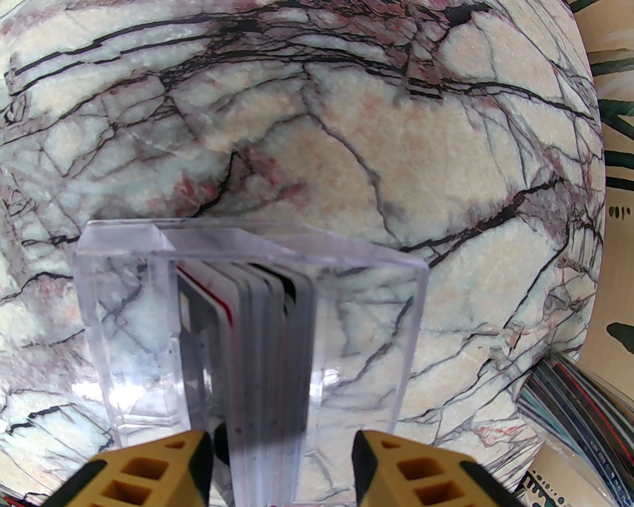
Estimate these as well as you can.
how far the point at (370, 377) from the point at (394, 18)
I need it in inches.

7.3

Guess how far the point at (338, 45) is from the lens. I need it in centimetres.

12.4

